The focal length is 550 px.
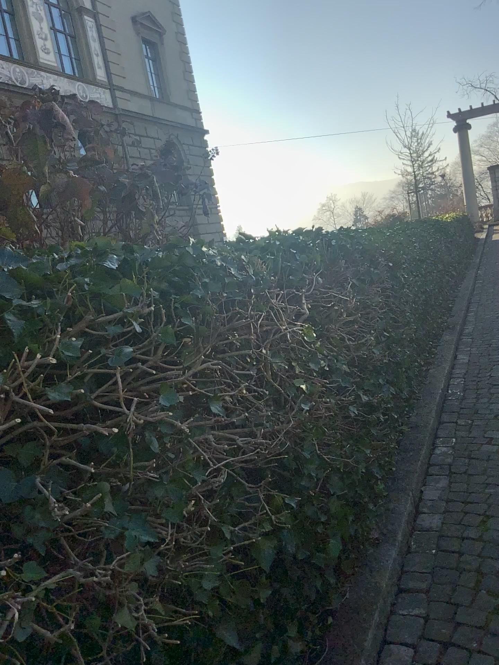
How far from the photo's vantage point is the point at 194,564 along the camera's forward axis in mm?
1297

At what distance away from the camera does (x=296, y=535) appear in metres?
1.73

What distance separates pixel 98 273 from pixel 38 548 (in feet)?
2.29

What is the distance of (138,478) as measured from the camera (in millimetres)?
1258

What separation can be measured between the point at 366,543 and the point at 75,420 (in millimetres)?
1609

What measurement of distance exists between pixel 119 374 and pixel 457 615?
1.63 metres

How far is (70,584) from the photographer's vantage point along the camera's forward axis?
1.04 m

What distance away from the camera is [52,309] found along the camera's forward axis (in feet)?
4.02

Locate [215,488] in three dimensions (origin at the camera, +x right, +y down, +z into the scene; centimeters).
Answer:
(-9, 46, 154)

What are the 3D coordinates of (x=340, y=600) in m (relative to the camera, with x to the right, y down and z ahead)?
(0.35, 1.05, 2.10)

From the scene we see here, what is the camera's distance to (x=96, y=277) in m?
1.42

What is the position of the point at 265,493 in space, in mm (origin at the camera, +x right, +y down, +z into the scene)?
(52, 520, 1703)

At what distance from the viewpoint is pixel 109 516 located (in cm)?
117

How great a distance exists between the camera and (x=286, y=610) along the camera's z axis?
1670mm

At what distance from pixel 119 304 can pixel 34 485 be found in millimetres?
527

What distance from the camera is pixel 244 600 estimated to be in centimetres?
145
